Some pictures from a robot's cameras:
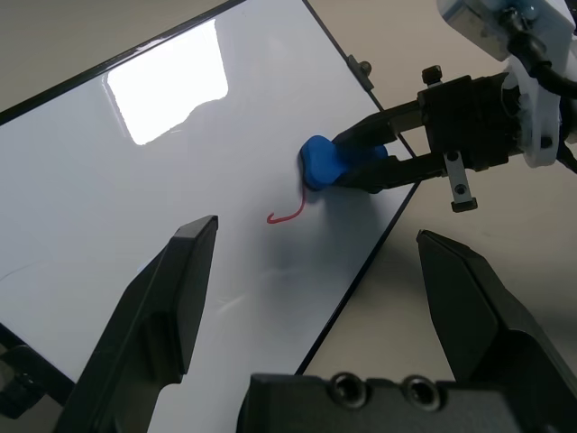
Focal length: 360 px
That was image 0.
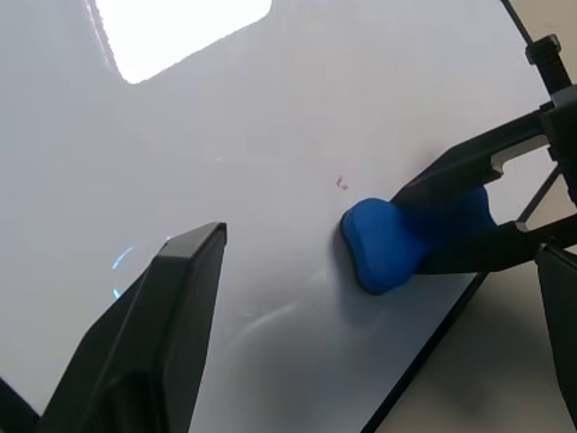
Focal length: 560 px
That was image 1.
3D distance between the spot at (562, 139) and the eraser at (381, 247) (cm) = 8.6
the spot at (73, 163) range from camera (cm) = 19.8
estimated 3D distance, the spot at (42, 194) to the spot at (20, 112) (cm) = 2.8
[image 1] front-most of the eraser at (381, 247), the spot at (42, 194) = spot at (42, 194)
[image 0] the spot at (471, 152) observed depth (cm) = 21.6
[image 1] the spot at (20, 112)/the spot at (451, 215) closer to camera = spot at (20, 112)
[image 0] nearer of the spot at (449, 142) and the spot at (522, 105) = spot at (522, 105)
